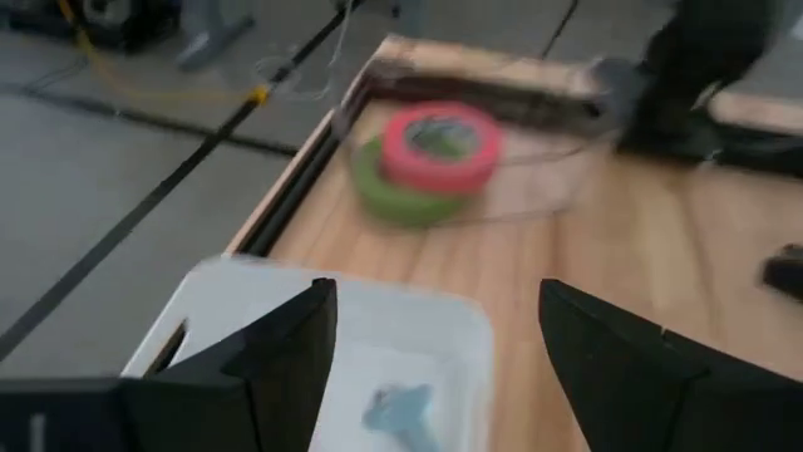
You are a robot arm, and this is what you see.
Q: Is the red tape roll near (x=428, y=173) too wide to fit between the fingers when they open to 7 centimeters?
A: Yes
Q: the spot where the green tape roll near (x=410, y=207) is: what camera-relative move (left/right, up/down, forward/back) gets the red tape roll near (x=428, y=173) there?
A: Left by 1.6 centimeters, down by 3.1 centimeters, forward by 0.6 centimeters
